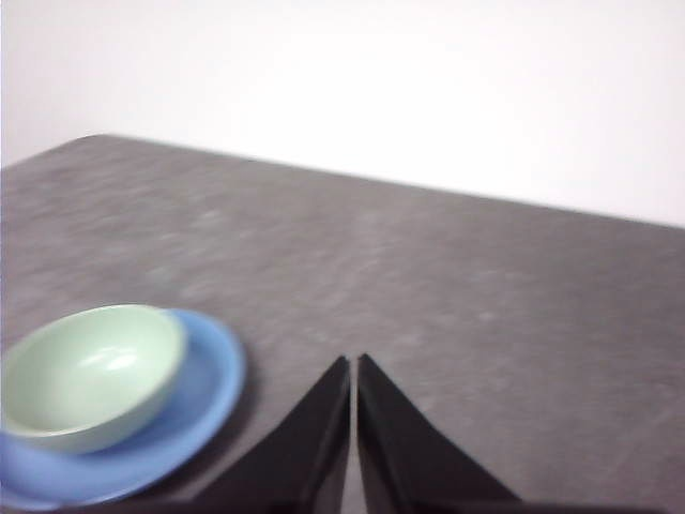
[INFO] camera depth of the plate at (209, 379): 43 centimeters
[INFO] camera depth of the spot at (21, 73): 96 centimeters
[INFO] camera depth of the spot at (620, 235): 65 centimeters
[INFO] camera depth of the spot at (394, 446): 8 centimeters
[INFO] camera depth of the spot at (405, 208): 72 centimeters
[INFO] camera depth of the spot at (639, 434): 39 centimeters
